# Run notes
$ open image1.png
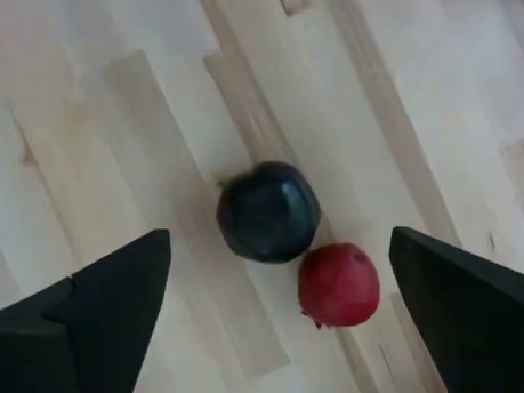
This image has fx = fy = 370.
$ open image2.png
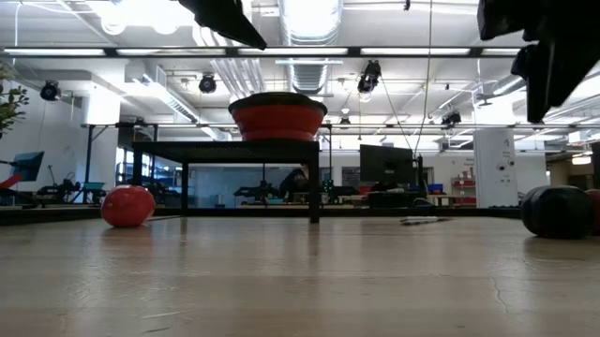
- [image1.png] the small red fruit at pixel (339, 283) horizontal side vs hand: right
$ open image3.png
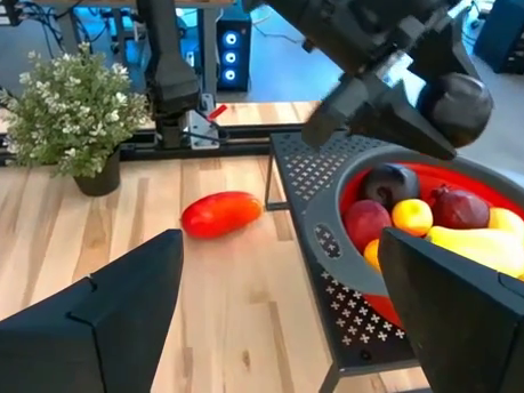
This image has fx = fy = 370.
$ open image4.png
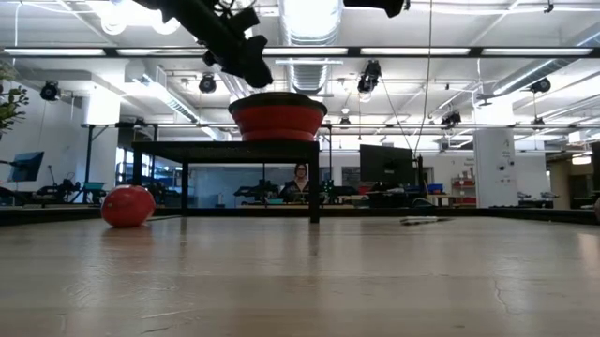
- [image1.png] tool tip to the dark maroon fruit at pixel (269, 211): 79mm
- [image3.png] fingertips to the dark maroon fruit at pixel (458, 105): 220mm
